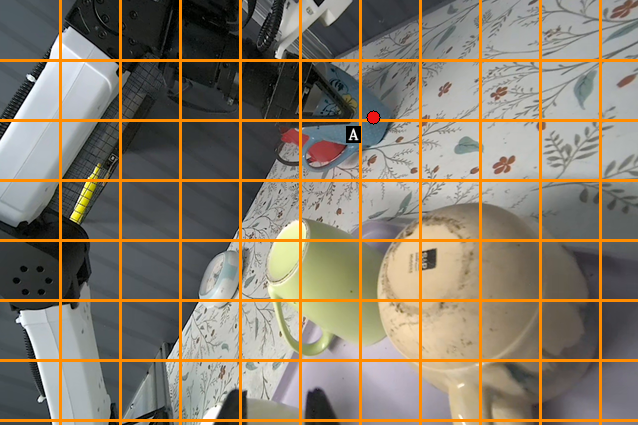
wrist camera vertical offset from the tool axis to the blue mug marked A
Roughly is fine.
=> 4 mm up.
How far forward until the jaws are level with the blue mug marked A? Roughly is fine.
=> About 355 mm.
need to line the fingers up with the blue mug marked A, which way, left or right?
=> Right.
